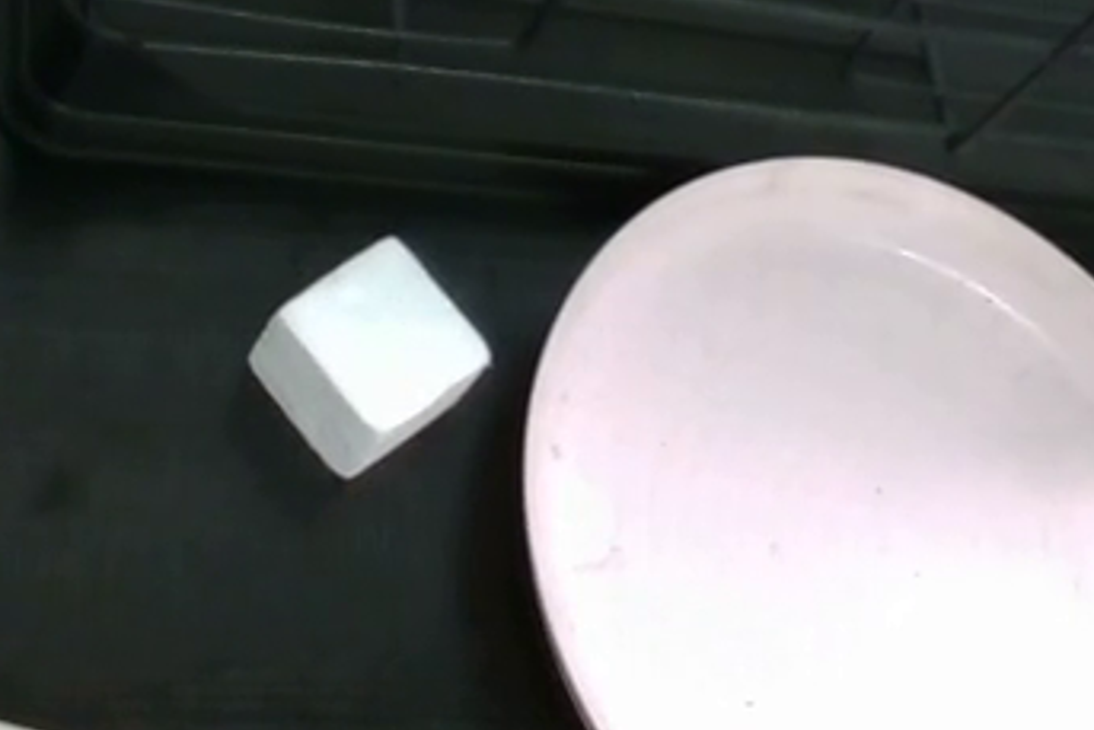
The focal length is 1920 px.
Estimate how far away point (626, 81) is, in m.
0.502
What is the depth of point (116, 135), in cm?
43.3
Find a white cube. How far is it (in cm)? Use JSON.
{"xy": [365, 355], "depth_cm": 40.4}
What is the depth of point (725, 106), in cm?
48.7
